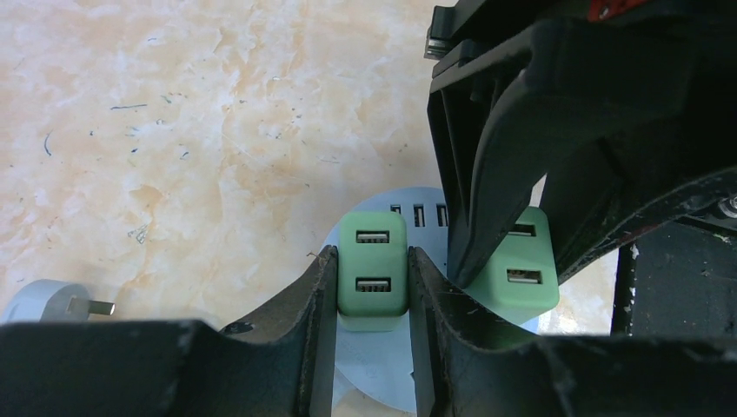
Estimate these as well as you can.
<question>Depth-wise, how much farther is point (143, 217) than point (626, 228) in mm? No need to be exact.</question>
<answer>114 millimeters</answer>
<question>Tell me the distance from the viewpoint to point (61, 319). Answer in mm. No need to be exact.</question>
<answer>173 millimeters</answer>
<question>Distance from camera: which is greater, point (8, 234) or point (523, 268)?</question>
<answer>point (8, 234)</answer>
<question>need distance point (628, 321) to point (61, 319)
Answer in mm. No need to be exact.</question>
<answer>283 millimeters</answer>
